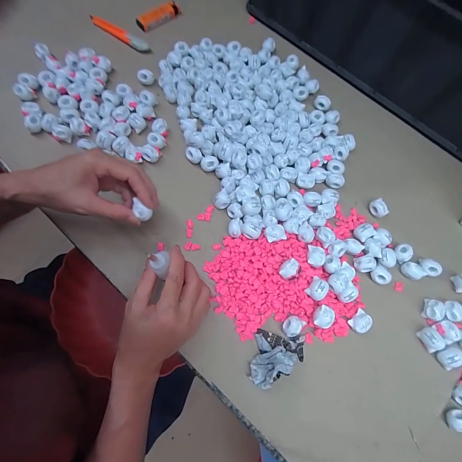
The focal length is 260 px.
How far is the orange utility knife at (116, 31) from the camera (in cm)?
44.7
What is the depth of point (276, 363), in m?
0.28
